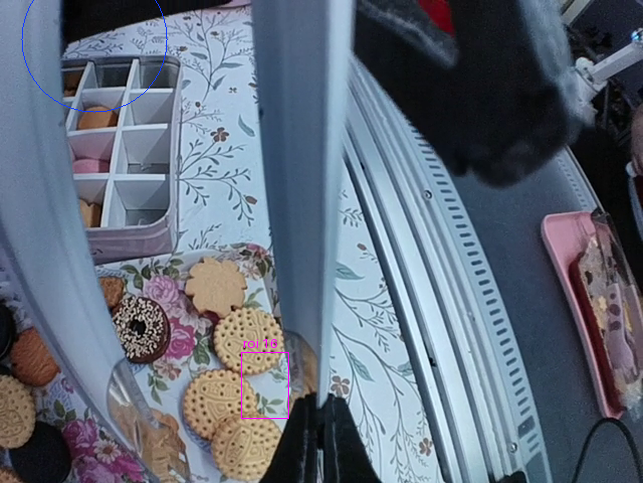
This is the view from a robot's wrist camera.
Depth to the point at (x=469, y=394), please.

26.6 centimeters from the camera.

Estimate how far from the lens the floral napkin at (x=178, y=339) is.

Around 21.6 centimeters.

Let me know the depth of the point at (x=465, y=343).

Depth: 28.8 centimeters.

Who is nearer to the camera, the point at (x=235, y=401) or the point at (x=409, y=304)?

The point at (x=235, y=401) sits closer.

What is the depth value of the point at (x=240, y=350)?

Looks like 21.6 centimeters.

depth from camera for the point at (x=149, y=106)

24.6 centimeters or so.

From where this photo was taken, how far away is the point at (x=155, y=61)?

That's 26.2 centimeters.

